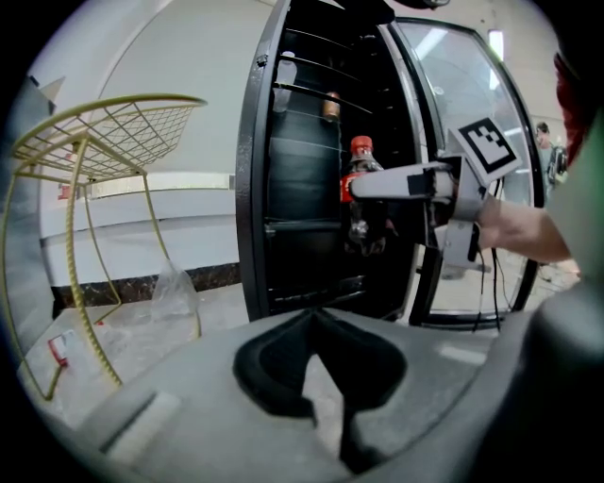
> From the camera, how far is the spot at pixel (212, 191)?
approximately 463 millimetres
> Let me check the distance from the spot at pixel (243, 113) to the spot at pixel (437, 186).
approximately 244 millimetres
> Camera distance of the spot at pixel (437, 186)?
approximately 103 millimetres
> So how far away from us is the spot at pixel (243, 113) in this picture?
approximately 142 millimetres
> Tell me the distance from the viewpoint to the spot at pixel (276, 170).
approximately 447 millimetres
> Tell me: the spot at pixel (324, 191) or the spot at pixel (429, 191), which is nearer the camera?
the spot at pixel (429, 191)
